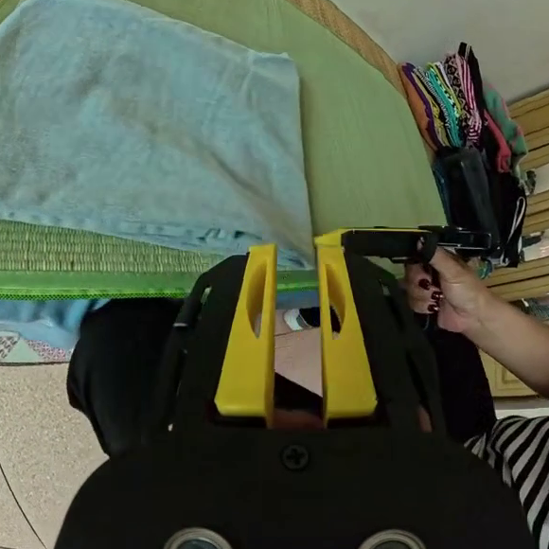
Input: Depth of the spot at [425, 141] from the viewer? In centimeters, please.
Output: approximately 90.8 cm
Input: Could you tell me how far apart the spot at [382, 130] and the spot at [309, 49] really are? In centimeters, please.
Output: approximately 30.0 cm
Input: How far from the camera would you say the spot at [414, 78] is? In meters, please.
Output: approximately 0.877 m
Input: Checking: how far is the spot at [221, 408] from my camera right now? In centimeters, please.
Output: approximately 6.6 cm
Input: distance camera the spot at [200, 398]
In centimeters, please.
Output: approximately 6.7 cm
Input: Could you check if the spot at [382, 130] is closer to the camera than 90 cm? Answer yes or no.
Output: yes
